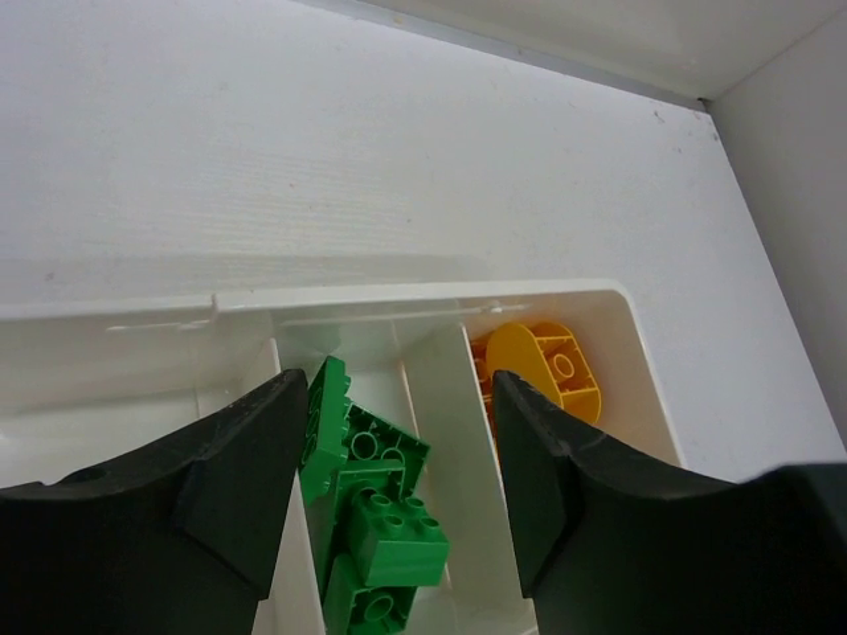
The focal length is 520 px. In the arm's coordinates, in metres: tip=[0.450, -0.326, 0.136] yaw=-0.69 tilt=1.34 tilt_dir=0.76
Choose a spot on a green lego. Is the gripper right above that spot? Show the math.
Green lego: pixel (399, 545)
Going straight down, the gripper lands at: (332, 427)
Error right in the image ≈ 0.026 m
Error up in the image ≈ -0.043 m
Image right, in the arm's axes = (cos(yaw), sin(yaw)) = (cos(-0.69), sin(-0.69)) = (0.771, -0.637)
Image up, in the arm's axes = (-sin(yaw), cos(yaw)) = (0.637, 0.771)
Move = error right · image right + error up · image up = 0.026 · (0.771, -0.637) + (-0.043) · (0.637, 0.771) = (-0.007, -0.050) m
Target = tip + move = (0.450, -0.326) + (-0.007, -0.050) = (0.443, -0.376) m
Distance to move = √((-0.007)² + (-0.050)²) = 0.050 m
Lined up (within 0.02 m)? 0.050 ≥ 0.02, so no
